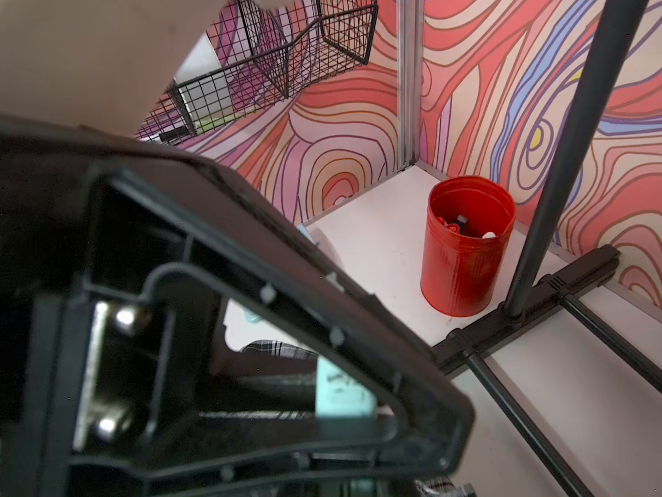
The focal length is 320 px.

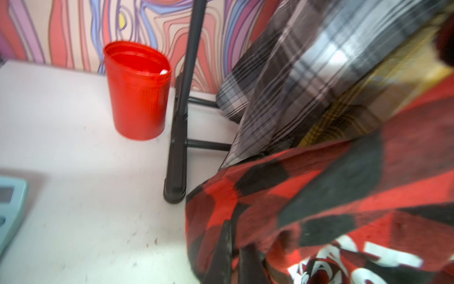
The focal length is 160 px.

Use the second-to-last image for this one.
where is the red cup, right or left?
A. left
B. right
B. right

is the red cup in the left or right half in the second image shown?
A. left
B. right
A. left

